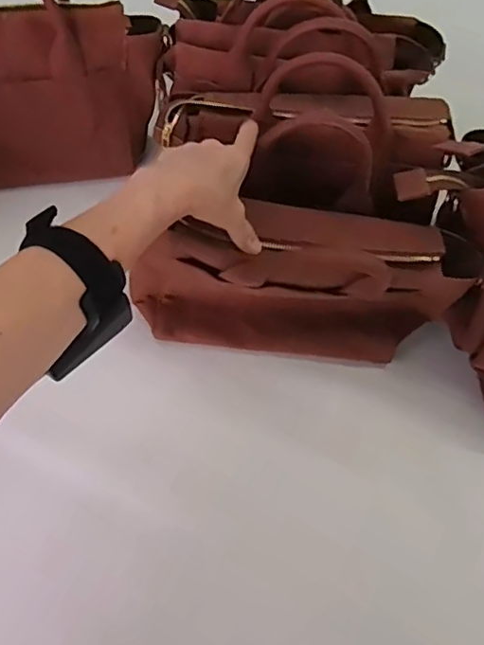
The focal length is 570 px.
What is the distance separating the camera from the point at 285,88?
551 millimetres

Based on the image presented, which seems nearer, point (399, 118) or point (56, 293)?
point (56, 293)

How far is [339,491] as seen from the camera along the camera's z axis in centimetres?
51.1

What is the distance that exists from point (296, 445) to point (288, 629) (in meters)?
0.14

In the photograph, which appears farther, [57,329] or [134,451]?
[134,451]

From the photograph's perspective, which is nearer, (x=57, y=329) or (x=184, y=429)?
(x=57, y=329)

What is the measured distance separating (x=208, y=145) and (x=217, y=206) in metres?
0.05

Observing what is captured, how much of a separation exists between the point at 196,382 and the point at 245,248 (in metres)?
0.14

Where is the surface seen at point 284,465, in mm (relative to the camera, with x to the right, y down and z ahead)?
(36, 122, 522)

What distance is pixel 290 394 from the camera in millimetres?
532

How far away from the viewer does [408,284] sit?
1.670 feet

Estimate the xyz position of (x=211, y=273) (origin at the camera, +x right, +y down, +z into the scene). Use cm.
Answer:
(-2.7, -4.3, 49.2)

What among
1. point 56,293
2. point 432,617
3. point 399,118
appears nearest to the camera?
point 56,293

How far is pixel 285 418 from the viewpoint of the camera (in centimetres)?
53.0

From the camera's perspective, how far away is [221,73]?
557 millimetres

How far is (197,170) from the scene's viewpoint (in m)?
0.39

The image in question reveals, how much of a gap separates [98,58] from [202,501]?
1.427 ft

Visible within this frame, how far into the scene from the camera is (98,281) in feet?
1.02

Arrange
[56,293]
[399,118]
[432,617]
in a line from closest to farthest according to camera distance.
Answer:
[56,293]
[432,617]
[399,118]

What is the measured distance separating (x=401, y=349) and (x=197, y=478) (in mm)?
241

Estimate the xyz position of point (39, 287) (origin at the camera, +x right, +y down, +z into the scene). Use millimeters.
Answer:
(-101, -17, 277)

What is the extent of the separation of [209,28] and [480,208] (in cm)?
34.0

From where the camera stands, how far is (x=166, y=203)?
35.3 centimetres
